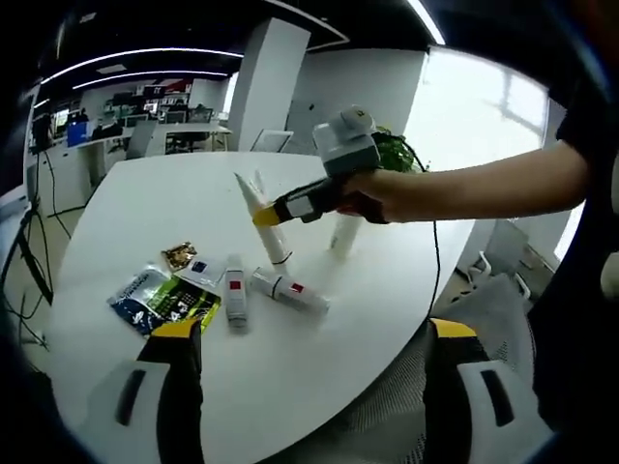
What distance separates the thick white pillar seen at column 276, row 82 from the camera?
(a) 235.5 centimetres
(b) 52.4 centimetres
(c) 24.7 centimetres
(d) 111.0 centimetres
a
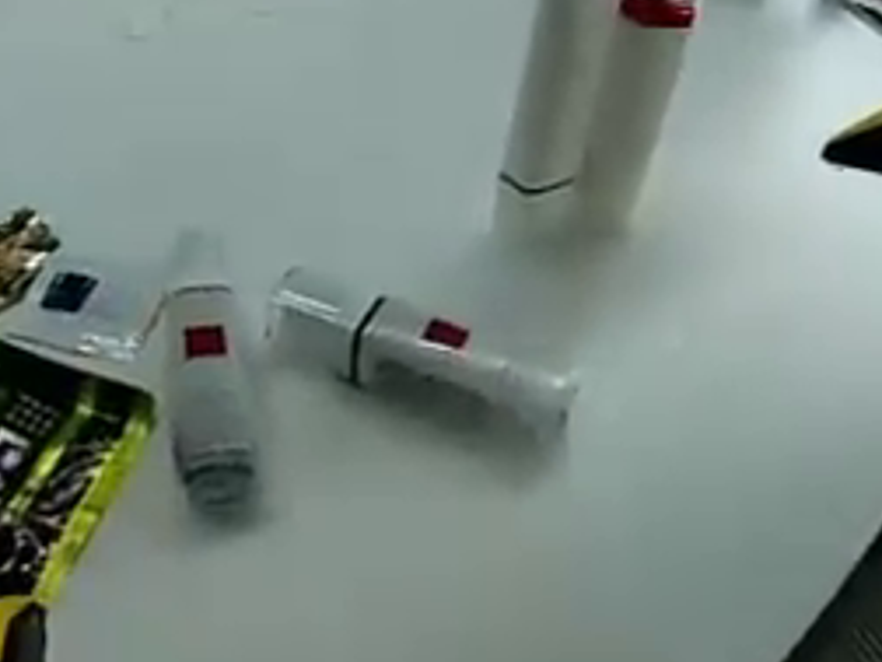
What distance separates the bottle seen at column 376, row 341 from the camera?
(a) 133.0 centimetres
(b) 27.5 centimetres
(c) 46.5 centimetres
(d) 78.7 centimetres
b
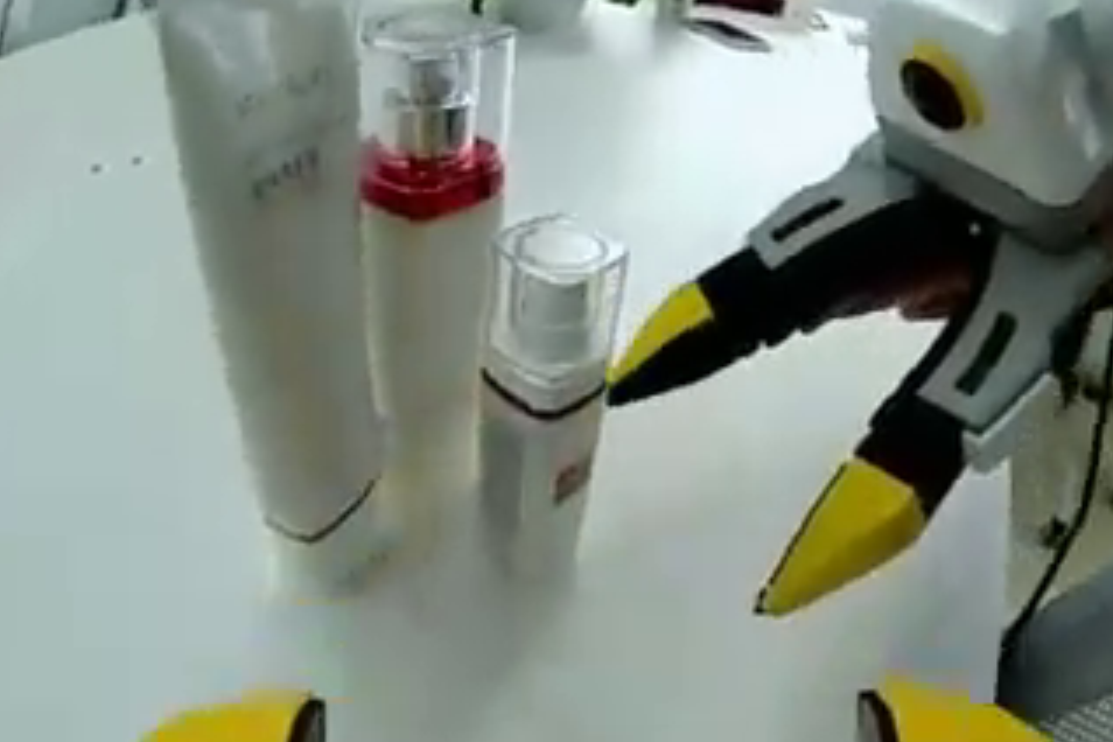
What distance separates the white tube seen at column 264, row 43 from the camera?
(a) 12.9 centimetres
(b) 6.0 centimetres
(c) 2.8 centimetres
a
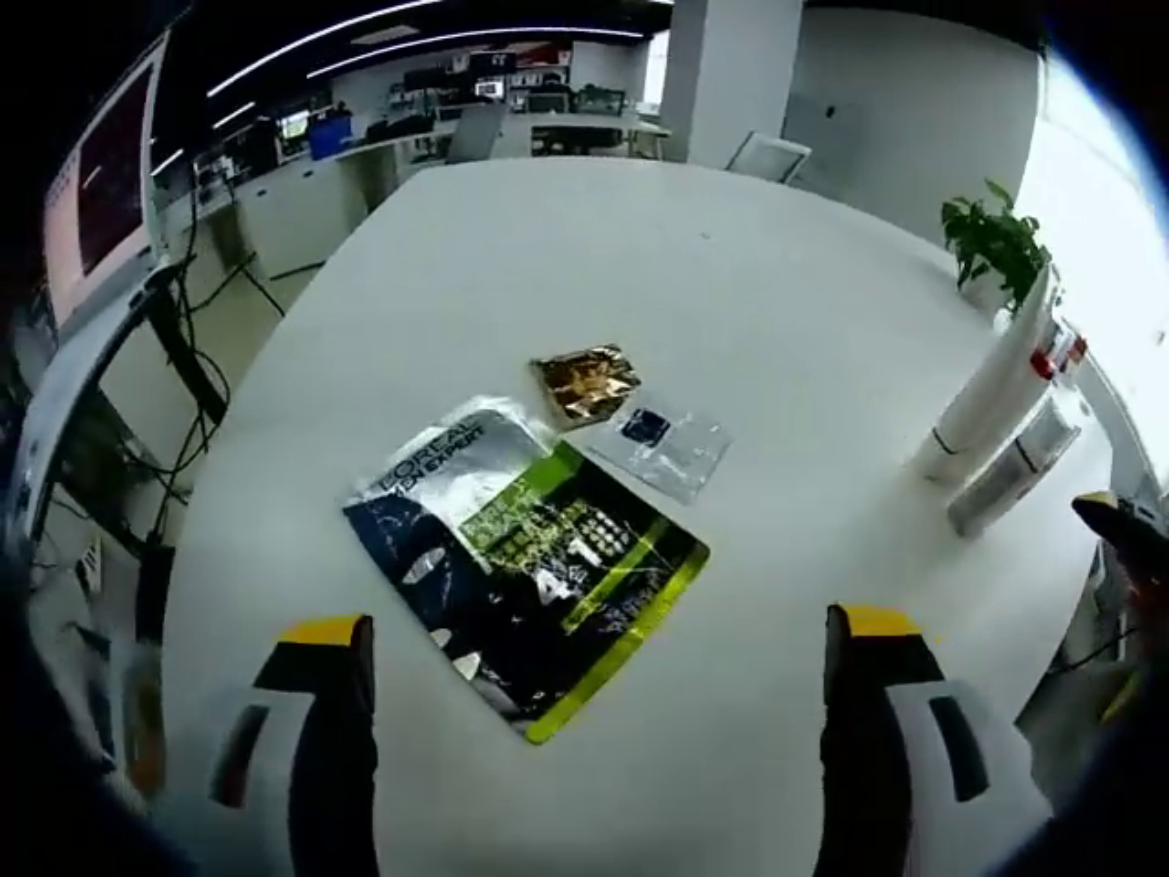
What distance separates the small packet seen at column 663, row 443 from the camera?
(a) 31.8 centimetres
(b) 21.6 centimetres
b
